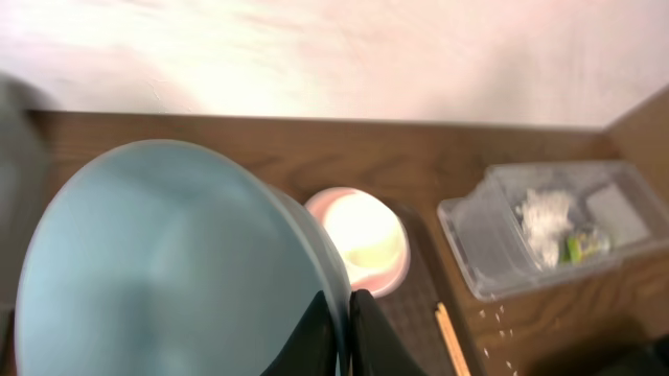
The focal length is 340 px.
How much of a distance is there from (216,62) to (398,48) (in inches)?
8.55

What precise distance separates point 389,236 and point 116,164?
24.5 cm

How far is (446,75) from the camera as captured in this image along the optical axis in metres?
0.488

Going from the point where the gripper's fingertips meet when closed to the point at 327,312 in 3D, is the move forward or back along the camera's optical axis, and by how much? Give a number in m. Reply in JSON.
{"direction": "back", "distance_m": 0.019}

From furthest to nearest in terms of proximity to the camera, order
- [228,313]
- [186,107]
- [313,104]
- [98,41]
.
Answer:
[313,104] > [186,107] > [98,41] > [228,313]

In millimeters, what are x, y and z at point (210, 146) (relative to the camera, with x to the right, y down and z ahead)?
(-152, -50, 407)

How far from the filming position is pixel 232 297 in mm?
127

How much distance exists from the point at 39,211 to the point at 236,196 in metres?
0.305

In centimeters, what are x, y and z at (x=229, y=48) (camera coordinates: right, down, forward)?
(-11.4, -14.9, 35.9)

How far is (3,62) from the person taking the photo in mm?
310

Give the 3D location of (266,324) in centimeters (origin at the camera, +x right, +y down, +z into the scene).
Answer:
(-2.5, 4.8, 12.0)

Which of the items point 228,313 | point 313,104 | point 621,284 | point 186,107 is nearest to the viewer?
point 228,313

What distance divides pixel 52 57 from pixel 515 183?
0.547 meters

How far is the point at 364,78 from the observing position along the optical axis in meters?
0.451

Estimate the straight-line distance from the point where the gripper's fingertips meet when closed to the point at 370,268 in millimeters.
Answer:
202

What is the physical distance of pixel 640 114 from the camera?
2.471 ft

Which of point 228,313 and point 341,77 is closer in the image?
point 228,313

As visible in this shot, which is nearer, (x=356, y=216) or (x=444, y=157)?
(x=356, y=216)

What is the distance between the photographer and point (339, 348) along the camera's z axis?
0.075 m

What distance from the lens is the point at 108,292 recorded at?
0.126 m

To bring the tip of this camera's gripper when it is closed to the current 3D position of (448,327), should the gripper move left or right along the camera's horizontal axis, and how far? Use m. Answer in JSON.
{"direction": "right", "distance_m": 0.127}

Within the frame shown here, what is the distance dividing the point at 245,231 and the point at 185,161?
0.106ft

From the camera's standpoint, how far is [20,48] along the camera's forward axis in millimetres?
304

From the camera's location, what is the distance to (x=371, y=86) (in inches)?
18.38

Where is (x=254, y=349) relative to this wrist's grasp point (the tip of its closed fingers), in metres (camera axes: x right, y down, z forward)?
(-0.029, 0.024, 0.026)

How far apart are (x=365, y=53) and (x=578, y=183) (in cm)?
40.2

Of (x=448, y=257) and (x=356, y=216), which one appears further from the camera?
(x=448, y=257)
